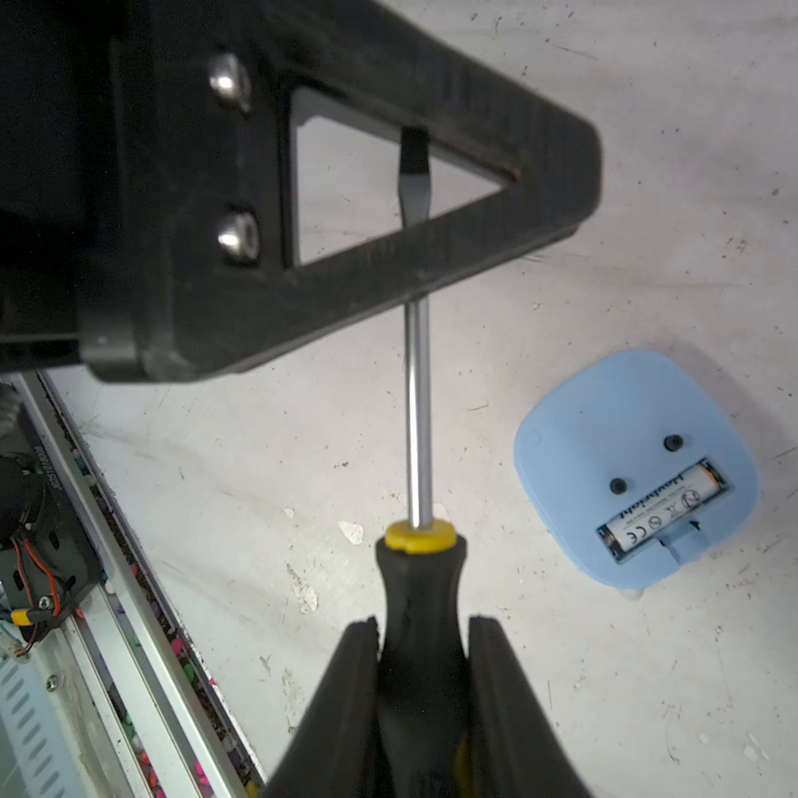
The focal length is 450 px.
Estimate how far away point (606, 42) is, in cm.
29.1
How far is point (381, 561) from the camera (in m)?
0.084
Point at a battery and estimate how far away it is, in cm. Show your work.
Location: (676, 500)
Opposite edges: (606, 545), (718, 471)
Size in the image = √((718 − 606)² + (545 − 471)²) = 134 px
Physical size ≈ 5.6 cm
Distance from the camera = focal length × physical size ÷ size in the image = 450 × 5.6 ÷ 134 = 18.8 cm
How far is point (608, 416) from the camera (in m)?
0.210
